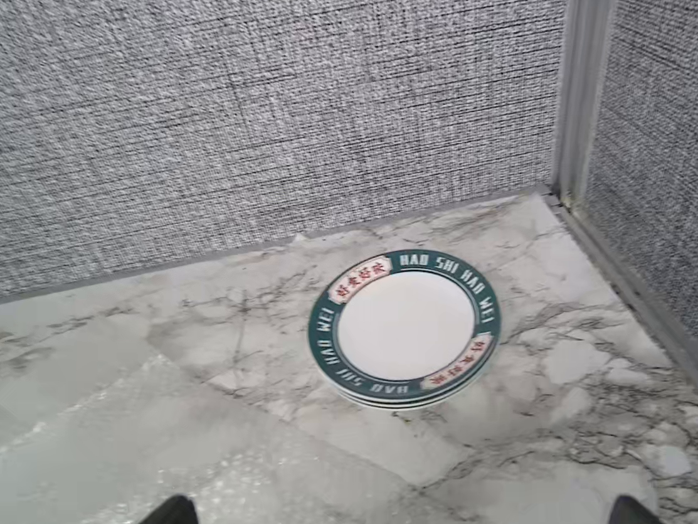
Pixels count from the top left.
depth reading for the dinner plates at (407, 326): 41.6 centimetres
camera-to-pixel (539, 420) distance: 31.6 centimetres
real distance pixel (539, 420) to the dinner plates at (407, 326): 14.9 centimetres
estimated depth of pixel (552, 95): 51.4 centimetres
